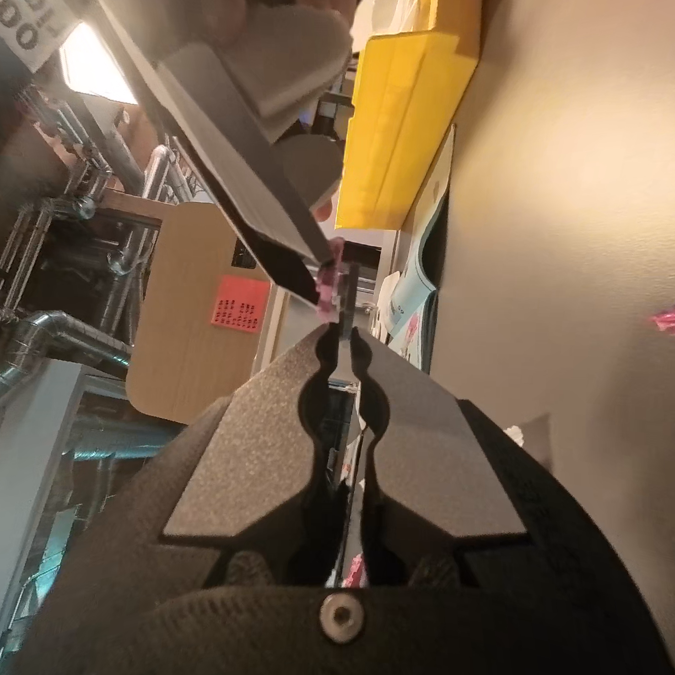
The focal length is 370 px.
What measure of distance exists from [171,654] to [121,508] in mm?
31

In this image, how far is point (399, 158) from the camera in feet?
1.48

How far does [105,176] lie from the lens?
2960 millimetres

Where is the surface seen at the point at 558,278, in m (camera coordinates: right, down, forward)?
(0.090, -0.023, 0.150)

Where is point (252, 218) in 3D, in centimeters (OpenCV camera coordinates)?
(-2.5, -3.4, 11.3)

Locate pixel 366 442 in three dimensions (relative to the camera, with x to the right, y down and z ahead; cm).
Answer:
(3.9, 14.0, 47.4)

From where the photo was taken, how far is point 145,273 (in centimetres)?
414.0

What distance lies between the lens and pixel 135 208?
309.7 cm

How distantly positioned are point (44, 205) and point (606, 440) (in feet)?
11.79

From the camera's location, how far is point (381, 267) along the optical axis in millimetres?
717

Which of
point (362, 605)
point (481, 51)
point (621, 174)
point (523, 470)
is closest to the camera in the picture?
point (362, 605)

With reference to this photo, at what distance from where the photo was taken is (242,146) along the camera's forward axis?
10.5 centimetres

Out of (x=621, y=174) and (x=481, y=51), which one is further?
(x=481, y=51)

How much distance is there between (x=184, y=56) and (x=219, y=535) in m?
0.12

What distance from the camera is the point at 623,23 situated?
0.15 metres

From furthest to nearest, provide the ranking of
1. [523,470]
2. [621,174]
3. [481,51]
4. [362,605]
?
[481,51] → [621,174] → [523,470] → [362,605]

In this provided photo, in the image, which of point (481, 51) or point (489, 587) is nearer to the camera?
point (489, 587)

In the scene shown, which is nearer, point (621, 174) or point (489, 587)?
point (489, 587)

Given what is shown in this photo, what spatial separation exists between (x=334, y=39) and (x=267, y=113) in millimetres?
31

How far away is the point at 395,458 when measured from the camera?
0.08 metres

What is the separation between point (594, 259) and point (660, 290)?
3.3 centimetres

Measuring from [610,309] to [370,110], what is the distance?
0.36 m

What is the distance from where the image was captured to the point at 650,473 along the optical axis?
89mm
